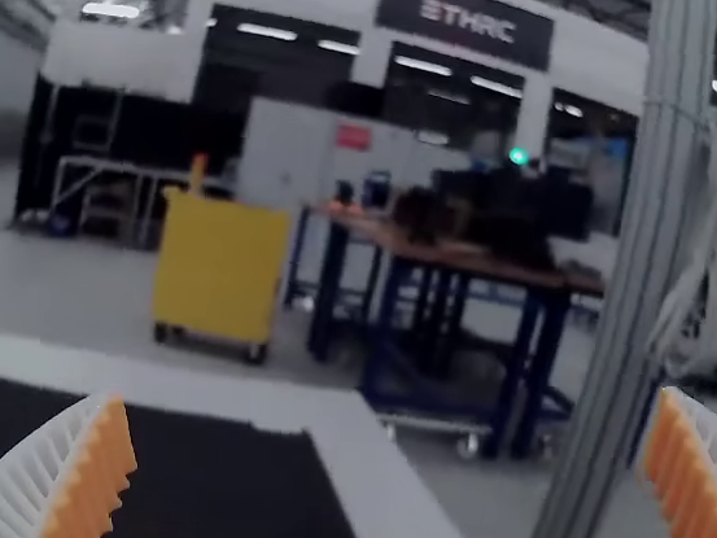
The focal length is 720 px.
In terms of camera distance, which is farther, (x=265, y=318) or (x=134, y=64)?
(x=134, y=64)

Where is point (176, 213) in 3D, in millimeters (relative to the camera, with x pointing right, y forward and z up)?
(-1005, 3842, 314)

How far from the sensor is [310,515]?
71.0 cm

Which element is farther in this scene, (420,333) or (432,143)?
(432,143)

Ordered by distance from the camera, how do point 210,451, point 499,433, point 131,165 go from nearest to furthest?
point 210,451, point 499,433, point 131,165

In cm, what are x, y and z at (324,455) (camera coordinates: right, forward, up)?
(-4.5, 90.7, -24.2)

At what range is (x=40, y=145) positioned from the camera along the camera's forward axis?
6162 mm

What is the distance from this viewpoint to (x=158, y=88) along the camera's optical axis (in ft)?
20.943

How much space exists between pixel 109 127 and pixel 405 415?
4.354 metres

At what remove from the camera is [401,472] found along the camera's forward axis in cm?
90.5

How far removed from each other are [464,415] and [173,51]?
4.683 meters

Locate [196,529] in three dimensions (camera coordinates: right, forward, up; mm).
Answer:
(-154, 617, -243)

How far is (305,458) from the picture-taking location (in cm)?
87.4

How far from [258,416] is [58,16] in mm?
6595

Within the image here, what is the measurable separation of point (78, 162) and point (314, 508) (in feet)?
20.398

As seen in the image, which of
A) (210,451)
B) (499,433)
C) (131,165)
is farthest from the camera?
(131,165)

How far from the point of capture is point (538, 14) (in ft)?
20.655

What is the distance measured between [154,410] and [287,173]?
5.714 metres

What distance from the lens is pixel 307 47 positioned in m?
6.458

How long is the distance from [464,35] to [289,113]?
1795 mm

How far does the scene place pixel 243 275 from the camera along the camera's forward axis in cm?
388.1

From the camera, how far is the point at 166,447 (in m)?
0.793

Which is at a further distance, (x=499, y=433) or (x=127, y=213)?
(x=127, y=213)
